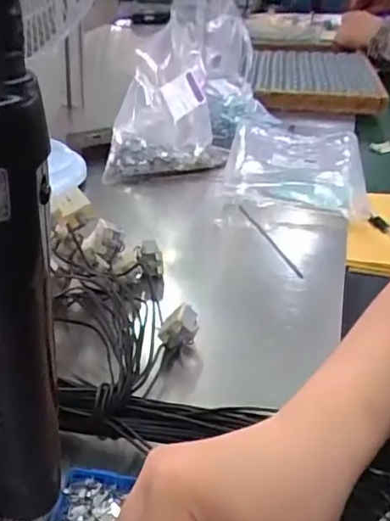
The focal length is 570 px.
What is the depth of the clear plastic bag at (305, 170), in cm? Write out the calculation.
Edge pixels: (224, 168), (365, 181)
Physical size ≈ 20.2 cm
Apparent size = √((365 - 224)² + (181 - 168)²) = 142 px
Distance from the camera = focal length × physical size / apparent size = 570 × 20.2 / 142 = 81.1 cm
